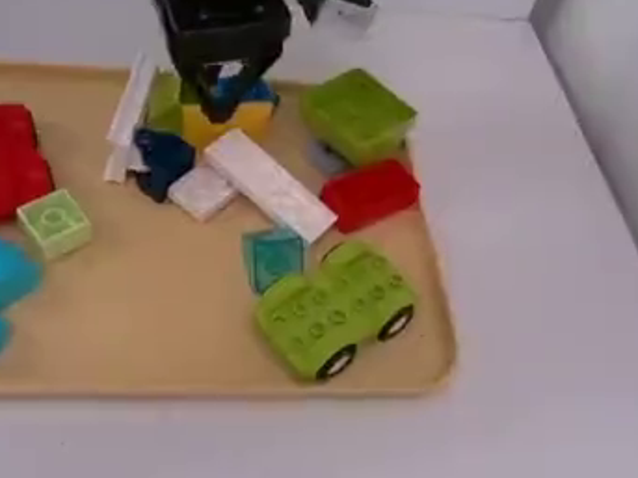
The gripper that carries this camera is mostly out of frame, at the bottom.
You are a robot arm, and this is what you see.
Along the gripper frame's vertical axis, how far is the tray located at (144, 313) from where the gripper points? down: 7.2 inches
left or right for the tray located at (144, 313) left
